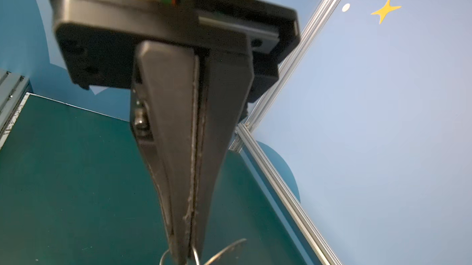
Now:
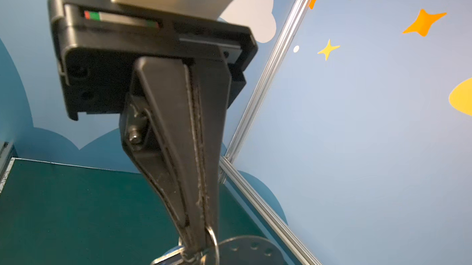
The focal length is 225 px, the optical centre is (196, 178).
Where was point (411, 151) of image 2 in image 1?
[461, 140]
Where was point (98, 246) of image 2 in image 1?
[104, 193]
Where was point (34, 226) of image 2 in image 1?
[43, 163]
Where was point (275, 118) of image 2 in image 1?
[307, 88]
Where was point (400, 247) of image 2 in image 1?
[422, 243]
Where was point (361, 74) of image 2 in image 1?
[420, 44]
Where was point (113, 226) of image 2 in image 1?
[121, 176]
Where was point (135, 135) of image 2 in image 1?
moved
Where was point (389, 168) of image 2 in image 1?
[430, 157]
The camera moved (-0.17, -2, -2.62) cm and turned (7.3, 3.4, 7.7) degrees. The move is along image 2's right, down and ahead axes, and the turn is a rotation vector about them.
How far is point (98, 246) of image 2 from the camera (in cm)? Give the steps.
Match in image 1: (104, 193)
Lens distortion: small
With the camera's turn undone = (104, 193) rotated by (-7.3, -3.4, -7.7) degrees = (91, 237)
Shift in y = 237 - 246 = -9 px, too small to triangulate
Estimated depth ≈ 47.0 cm
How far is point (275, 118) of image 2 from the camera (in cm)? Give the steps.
Match in image 1: (307, 88)
Lens distortion: small, but non-square pixels can throw off triangulation
Estimated depth ≈ 81.9 cm
